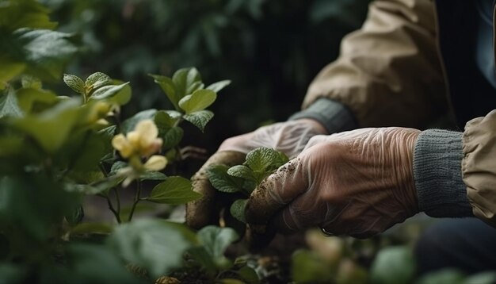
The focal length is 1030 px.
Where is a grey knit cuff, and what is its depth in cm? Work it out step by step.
Location: (440, 174)
Edge pixels: (433, 129), (447, 216)
Size in the image = √((447 - 433)² + (216 - 129)²) = 88 px
Actual size ≈ 8.2 cm
Distance from the camera = focal length × actual size / size in the image = 1030 × 8.2 / 88 = 96.0 cm
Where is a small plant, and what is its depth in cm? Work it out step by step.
Location: (246, 176)
Edge pixels: (223, 192), (277, 151)
Size in the image = √((277 - 223)² + (192 - 151)²) = 68 px
Actual size ≈ 6.1 cm
Distance from the camera = focal length × actual size / size in the image = 1030 × 6.1 / 68 = 92.4 cm
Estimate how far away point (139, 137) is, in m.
0.742
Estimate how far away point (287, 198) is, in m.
0.968
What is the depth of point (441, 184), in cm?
95.4
